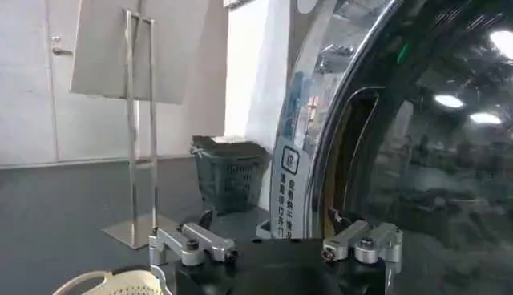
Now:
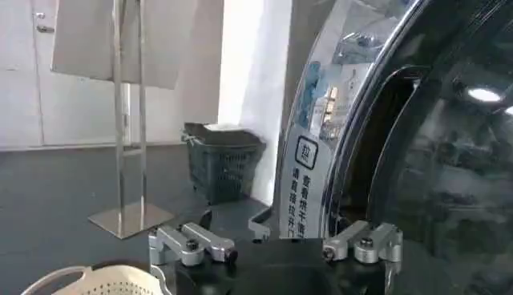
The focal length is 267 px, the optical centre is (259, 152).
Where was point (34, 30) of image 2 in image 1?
[49, 53]
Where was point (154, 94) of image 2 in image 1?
[164, 110]
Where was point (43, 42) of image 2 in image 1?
[58, 64]
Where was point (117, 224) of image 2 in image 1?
[130, 235]
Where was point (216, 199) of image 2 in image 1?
[224, 209]
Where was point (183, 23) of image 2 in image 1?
[191, 42]
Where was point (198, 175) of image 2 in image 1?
[207, 186]
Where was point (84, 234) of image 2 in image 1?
[100, 245]
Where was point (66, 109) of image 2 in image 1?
[80, 126]
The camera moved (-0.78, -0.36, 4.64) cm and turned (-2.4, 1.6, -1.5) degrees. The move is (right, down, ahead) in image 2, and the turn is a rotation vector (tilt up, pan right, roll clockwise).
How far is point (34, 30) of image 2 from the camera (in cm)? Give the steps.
Same point in image 1: (49, 53)
Lens distortion: small
Without the rotation = (49, 53) rotated by (2.4, -1.6, 1.5) degrees = (36, 32)
Shift in x = 36 - 34 = 2 px, too small to triangulate
Depth by eye ≈ 242.2 cm
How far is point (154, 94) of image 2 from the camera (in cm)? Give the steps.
Same point in image 1: (164, 110)
Lens distortion: small
Without the rotation = (164, 110) rotated by (2.4, -1.6, 1.5) degrees = (156, 95)
Shift in x = 156 - 154 = 2 px, too small to triangulate
Depth by eye ≈ 300.3 cm
